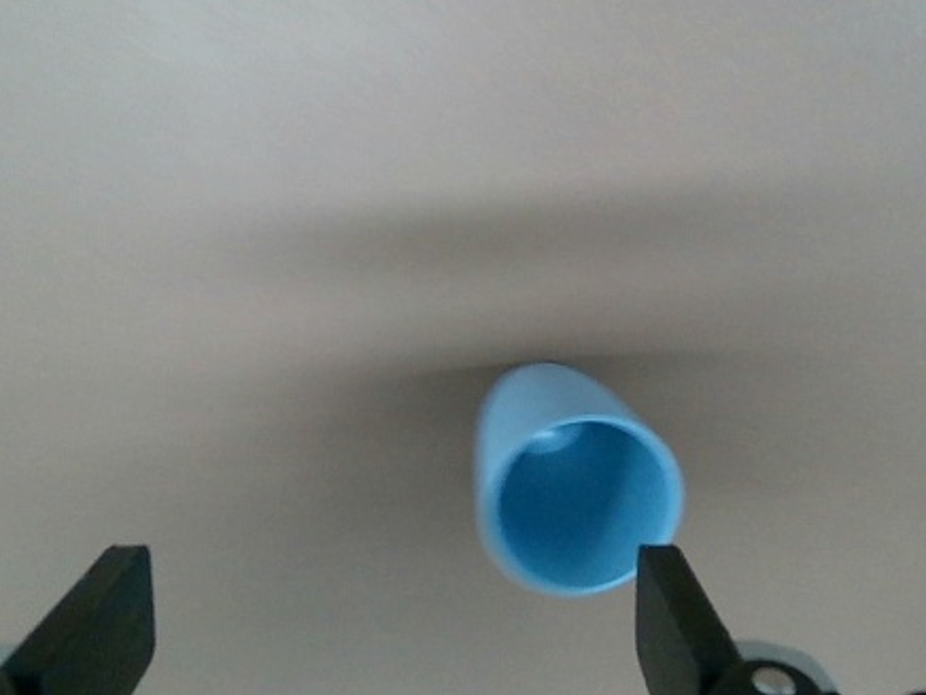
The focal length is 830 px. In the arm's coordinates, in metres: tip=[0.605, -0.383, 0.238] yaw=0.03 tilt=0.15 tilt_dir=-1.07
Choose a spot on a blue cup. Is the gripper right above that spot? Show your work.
Blue cup: at (576, 534)
Where the gripper would land: (393, 276)
Offset right in the picture ≈ 0.079 m
Offset up in the picture ≈ -0.109 m
Picture right, in the arm's axes = (cos(yaw), sin(yaw)) = (cos(0.03), sin(0.03)) = (1.000, 0.030)
Picture up, in the arm's axes = (-sin(yaw), cos(yaw)) = (-0.030, 1.000)
Move = offset right × picture right + offset up × picture up = 0.079 × (1.000, 0.030) + (-0.109) × (-0.030, 1.000) = (0.082, -0.107) m
Target = tip + move = (0.605, -0.383) + (0.082, -0.107) = (0.687, -0.490) m
Distance to move = √(0.082² + (-0.107)²) = 0.135 m
Lined up (within 0.02 m)? 0.135 ≥ 0.02, so no
